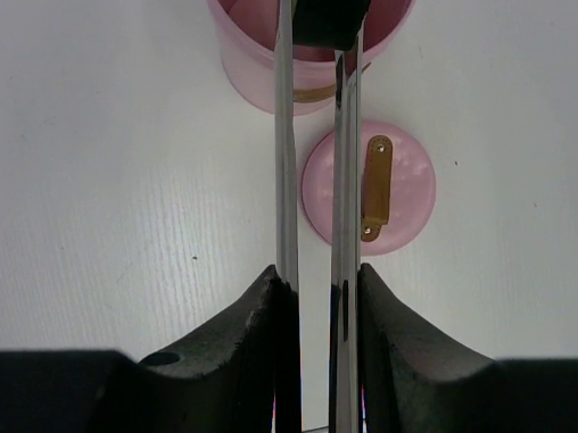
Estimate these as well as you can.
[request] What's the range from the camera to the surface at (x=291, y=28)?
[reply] ~14.4 cm
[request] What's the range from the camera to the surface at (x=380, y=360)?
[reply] ~7.6 cm
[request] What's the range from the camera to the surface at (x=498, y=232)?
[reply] ~37.5 cm
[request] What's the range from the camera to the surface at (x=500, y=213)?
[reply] ~37.4 cm
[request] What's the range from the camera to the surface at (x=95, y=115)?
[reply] ~34.7 cm
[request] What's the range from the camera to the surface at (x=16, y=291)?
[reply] ~35.4 cm
